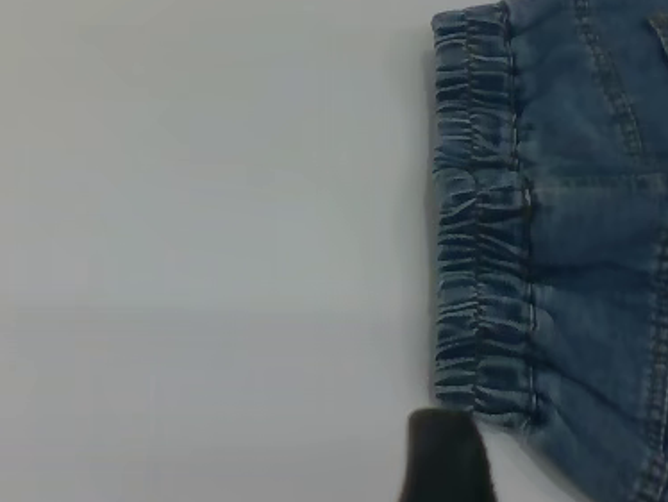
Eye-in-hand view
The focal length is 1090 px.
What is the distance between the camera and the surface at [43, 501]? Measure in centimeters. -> roughly 44.9 cm
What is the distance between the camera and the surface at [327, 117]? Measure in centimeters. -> roughly 58.1 cm
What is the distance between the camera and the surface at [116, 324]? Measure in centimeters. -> roughly 49.9 cm
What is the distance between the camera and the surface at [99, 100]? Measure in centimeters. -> roughly 57.8 cm
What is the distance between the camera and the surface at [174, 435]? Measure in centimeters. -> roughly 47.0 cm
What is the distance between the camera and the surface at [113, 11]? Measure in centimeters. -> roughly 61.9 cm
